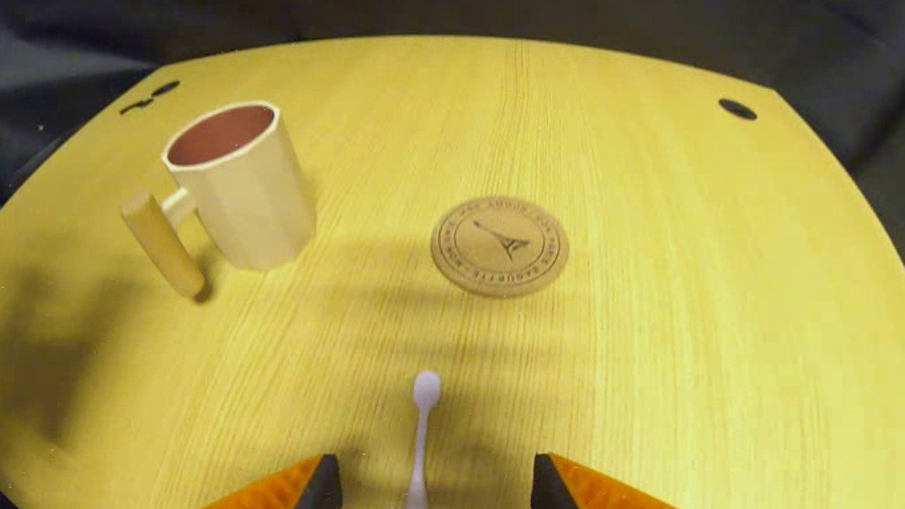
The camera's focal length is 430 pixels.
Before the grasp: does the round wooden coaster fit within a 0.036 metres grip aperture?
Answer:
No.
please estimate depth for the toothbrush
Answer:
Approximately 0.213 metres.
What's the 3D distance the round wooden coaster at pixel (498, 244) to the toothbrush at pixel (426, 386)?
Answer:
Approximately 0.116 metres.
